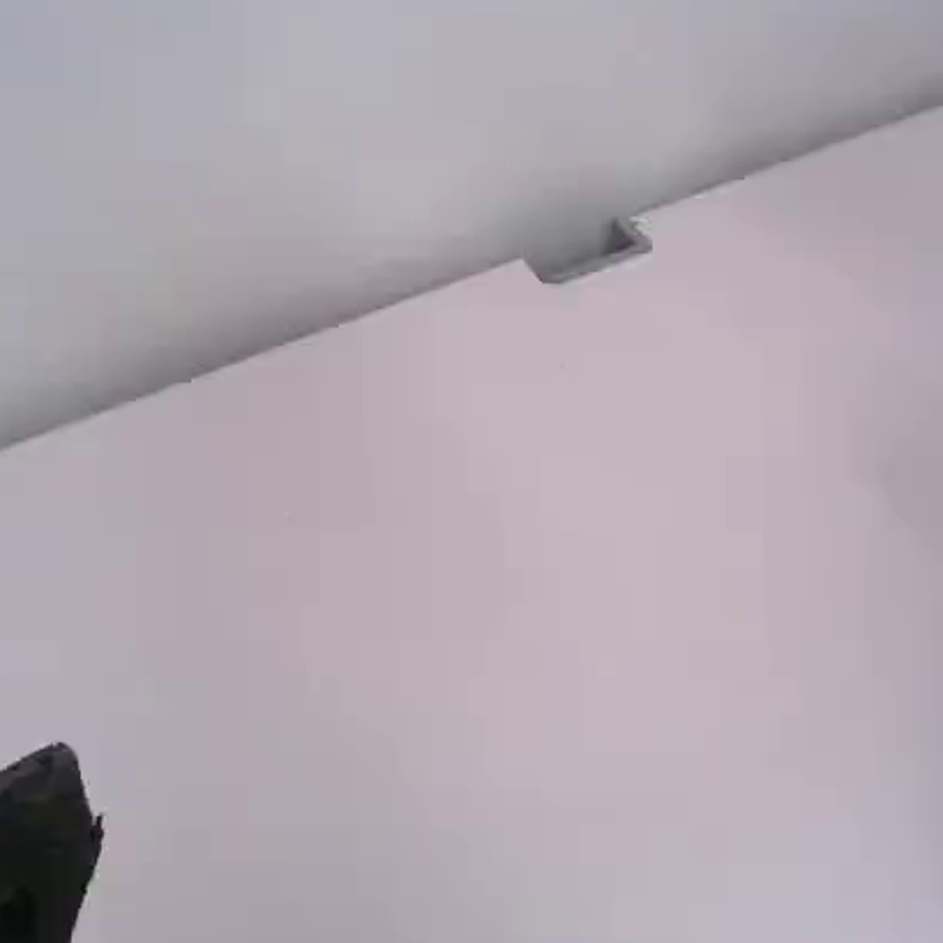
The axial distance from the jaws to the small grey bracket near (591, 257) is 44.2 centimetres.
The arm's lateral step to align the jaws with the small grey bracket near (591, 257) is 3.7 centimetres right.
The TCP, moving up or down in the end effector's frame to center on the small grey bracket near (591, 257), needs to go 4.7 centimetres down.
